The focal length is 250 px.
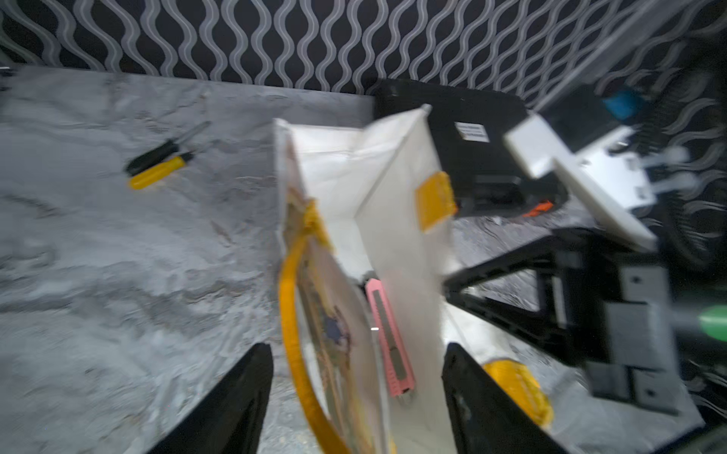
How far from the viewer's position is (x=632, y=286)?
0.13 meters

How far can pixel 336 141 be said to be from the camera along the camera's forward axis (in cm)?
22.5

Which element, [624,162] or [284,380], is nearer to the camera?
[624,162]

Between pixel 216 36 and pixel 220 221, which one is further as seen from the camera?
pixel 216 36

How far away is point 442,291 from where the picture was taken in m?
0.22

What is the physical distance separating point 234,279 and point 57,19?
468 millimetres

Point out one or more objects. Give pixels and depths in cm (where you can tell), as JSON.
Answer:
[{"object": "white pouch", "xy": [346, 165], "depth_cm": 26.1}, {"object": "yellow handle", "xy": [291, 314]}, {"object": "pink art knife", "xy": [387, 338]}]

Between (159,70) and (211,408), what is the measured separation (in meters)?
0.61

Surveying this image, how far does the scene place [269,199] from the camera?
42.3 centimetres

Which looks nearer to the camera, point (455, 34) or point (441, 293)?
point (441, 293)

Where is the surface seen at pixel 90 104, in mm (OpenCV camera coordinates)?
(-429, -166, 406)

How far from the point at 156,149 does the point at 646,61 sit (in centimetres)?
112.8

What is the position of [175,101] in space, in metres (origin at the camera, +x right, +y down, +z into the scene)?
(-0.321, -0.188, 0.448)

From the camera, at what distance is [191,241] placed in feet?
1.20

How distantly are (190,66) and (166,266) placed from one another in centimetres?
35.7

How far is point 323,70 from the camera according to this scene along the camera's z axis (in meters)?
0.54

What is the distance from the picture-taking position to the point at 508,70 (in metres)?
0.64

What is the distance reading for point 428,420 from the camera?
3.30 inches
